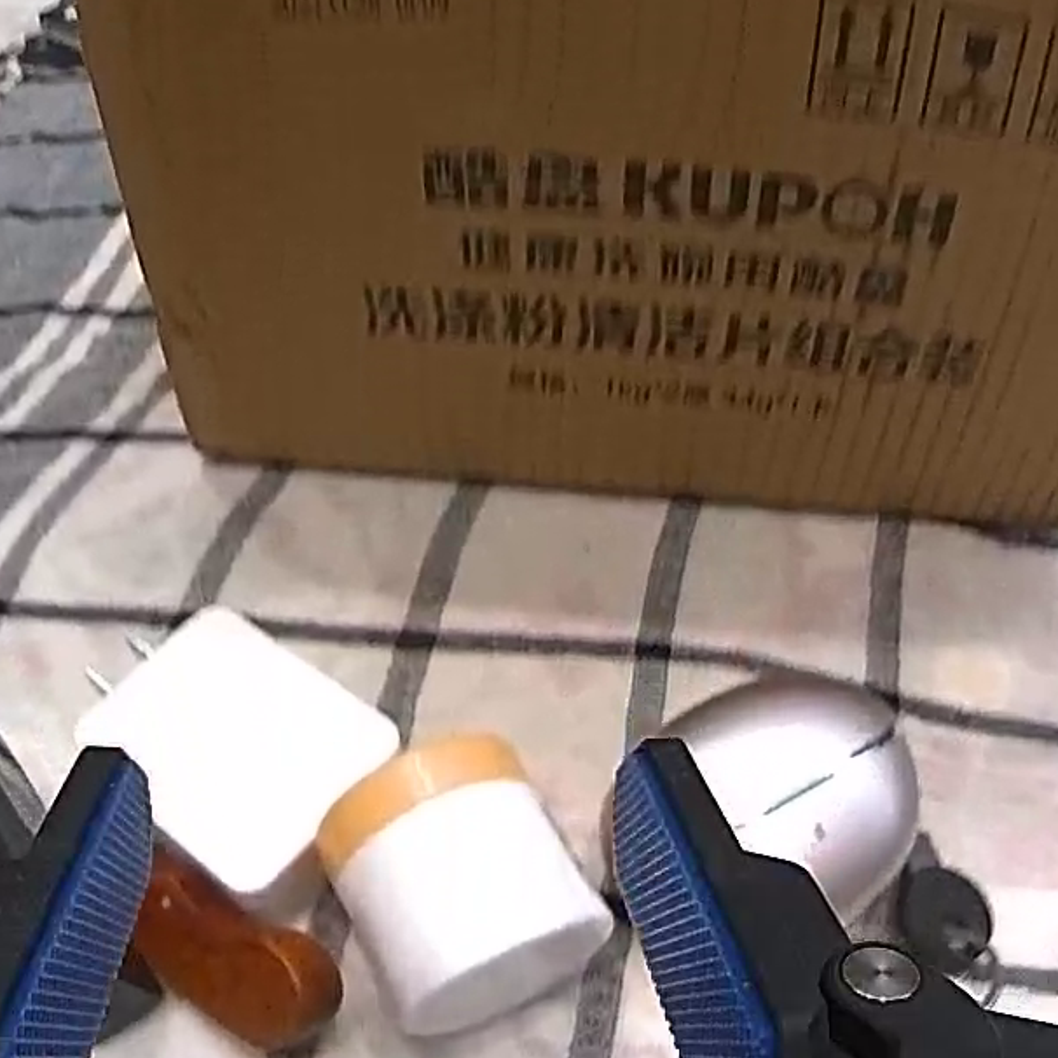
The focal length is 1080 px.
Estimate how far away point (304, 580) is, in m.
0.253
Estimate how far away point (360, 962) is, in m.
0.190
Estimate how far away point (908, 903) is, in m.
0.177
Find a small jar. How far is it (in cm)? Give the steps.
Position in the image: (463, 893)
Edges: (358, 933), (554, 829)
Apparent size = sqrt((554 - 358)**2 + (933 - 829)**2) = 222 px
Actual size ~ 3.6 cm
Distance = focal length * actual size / apparent size = 1080 * 3.6 / 222 = 17.5 cm
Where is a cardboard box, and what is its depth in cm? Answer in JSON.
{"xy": [559, 121], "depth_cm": 18.3}
